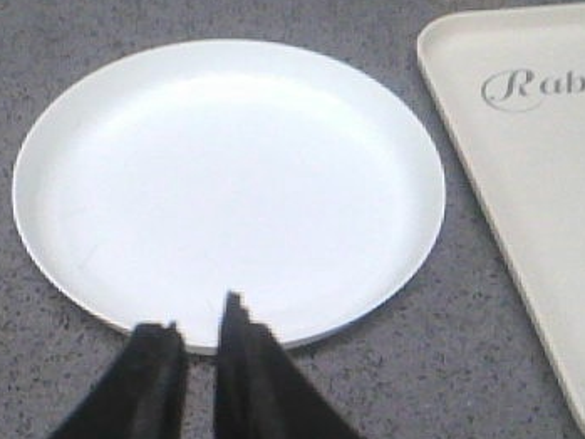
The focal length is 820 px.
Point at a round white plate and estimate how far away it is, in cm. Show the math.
Pixel: (198, 171)
Edge pixels: (14, 211), (443, 177)
Size in the image = sqrt((443 - 14)^2 + (211 - 177)^2) = 430 px
True size: about 18.1 cm
Distance from the camera = focal length * true size / size in the image = 820 * 18.1 / 430 = 34.5 cm
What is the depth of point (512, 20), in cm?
44.1
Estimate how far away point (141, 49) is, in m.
0.452
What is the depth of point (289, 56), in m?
0.415
